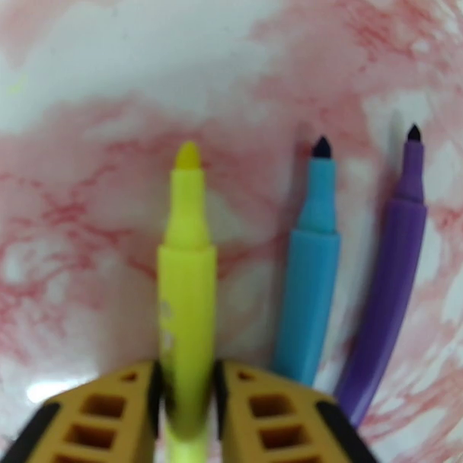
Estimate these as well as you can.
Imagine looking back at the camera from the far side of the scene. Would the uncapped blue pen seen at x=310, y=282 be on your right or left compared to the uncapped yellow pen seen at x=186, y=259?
left
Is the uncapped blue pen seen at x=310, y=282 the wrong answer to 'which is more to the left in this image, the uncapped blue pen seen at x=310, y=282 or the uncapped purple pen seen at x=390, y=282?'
no
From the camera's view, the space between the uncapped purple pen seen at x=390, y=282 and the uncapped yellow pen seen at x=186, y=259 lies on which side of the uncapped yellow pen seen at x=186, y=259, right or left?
right
